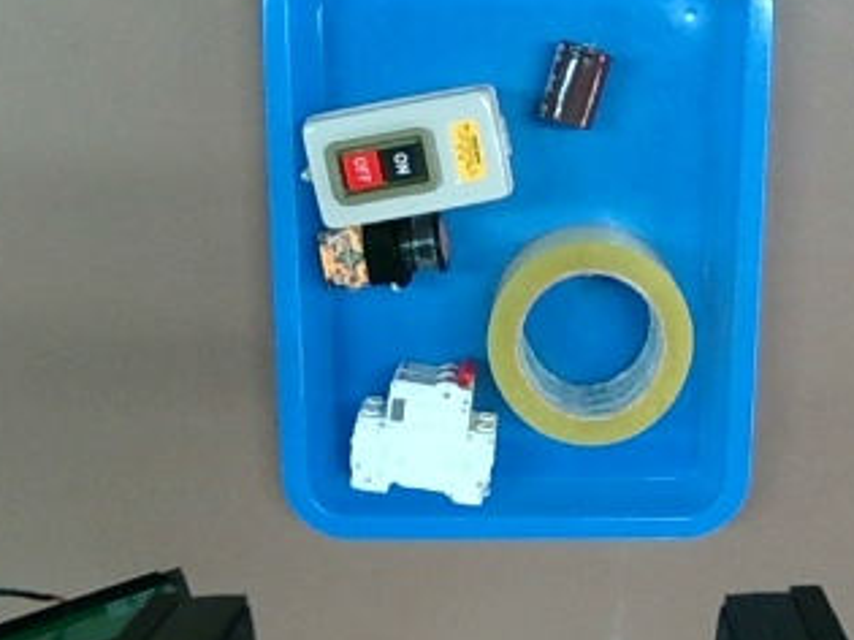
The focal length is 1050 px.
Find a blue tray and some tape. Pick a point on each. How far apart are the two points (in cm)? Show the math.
Blue tray: at (372, 20), depth ≈ 56.7 cm
Tape: at (619, 408), depth ≈ 57.7 cm
Offset in the image plane ≈ 24.9 cm
Depth offset = 57.7 - 56.7 = 1.0 cm
Straight-line distance = √(offset in the image plane² + depth offset²) = √(24.9² + 1.0²) = 24.9 cm
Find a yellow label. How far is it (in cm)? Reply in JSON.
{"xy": [470, 150], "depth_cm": 53.4}
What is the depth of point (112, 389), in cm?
60.8
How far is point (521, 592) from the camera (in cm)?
64.2
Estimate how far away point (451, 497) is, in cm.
60.5
